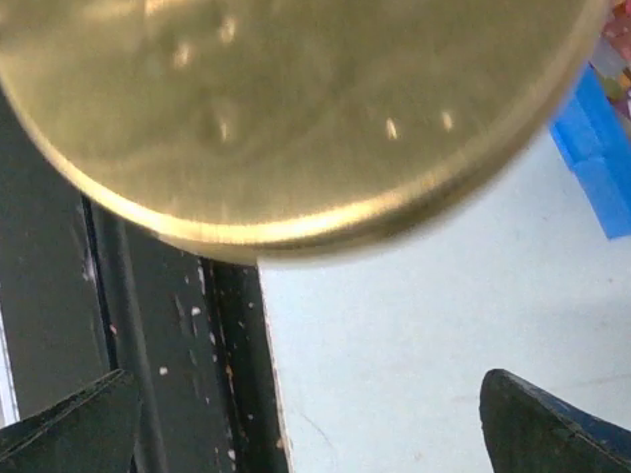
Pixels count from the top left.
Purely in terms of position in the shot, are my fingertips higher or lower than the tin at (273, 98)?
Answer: lower
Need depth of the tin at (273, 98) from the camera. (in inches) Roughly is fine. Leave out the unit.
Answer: 3
